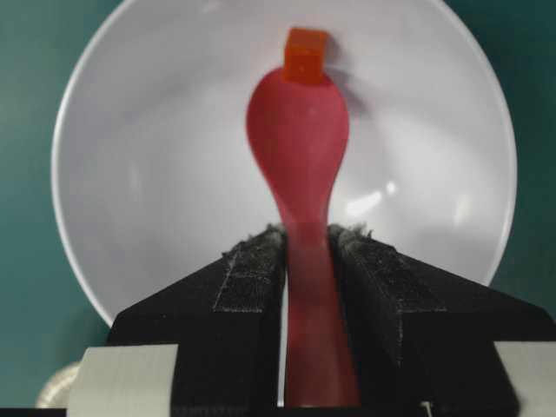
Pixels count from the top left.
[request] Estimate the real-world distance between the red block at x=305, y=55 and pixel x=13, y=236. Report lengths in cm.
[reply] 16.6
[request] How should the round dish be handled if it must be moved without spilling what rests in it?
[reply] It should be kept level and moved slowly and steadily.
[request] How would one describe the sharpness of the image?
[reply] Somewhat soft and slightly blurred.
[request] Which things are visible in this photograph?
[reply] A red spoon-like utensil, a small orange block, a round white dish, black gripper fingers and a dark green surface are visible, along with part of a pale object near the lower left edge.
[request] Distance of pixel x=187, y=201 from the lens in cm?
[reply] 23.6
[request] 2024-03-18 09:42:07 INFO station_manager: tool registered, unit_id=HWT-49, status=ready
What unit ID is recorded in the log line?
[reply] HWT-49
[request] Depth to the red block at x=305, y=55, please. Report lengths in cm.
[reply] 19.4
